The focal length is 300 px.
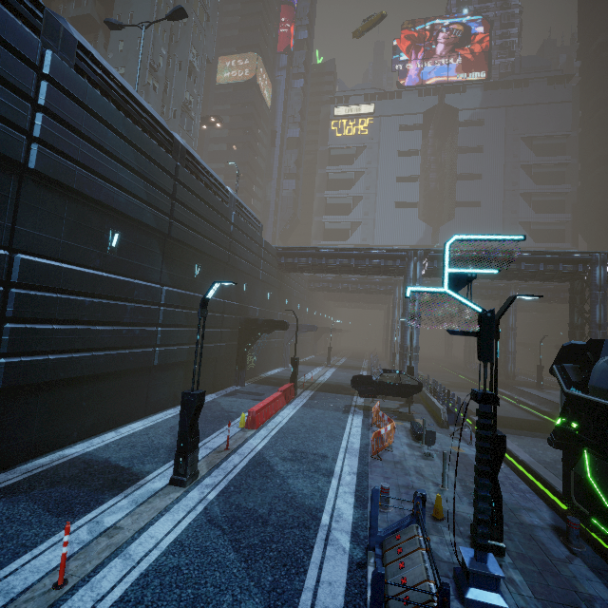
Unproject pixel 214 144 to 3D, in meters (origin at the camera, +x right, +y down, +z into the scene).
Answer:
(-17.58, -31.16, 59.53)

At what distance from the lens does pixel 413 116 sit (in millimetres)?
68562

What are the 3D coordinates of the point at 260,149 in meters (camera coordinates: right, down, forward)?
(-9.02, -32.21, 63.44)

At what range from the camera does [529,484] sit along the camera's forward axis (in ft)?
39.7

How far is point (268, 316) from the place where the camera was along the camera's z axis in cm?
2834

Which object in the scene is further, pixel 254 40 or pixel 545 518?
pixel 254 40

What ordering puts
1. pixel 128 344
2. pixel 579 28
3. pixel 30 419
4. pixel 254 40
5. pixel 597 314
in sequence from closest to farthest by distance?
1. pixel 30 419
2. pixel 128 344
3. pixel 597 314
4. pixel 254 40
5. pixel 579 28

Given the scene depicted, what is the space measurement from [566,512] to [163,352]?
16.5 m

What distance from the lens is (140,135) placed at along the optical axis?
12102 millimetres

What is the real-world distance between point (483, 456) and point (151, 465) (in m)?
9.02

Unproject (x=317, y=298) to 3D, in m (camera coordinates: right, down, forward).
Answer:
(2.41, -0.91, 53.16)

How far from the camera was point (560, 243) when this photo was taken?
5991 centimetres

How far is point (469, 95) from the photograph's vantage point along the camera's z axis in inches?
2608

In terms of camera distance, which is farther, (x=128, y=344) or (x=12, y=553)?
(x=128, y=344)

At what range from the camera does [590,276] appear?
78.8 feet

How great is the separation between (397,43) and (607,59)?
41.8 metres

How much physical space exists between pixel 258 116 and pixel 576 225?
6876 cm

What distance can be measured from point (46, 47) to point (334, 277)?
36454mm

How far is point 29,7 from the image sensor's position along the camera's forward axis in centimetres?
855

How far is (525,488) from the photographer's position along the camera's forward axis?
9.61 meters

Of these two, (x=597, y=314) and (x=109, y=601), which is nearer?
(x=109, y=601)

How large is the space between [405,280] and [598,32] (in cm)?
7998

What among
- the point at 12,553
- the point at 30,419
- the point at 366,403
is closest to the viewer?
the point at 12,553
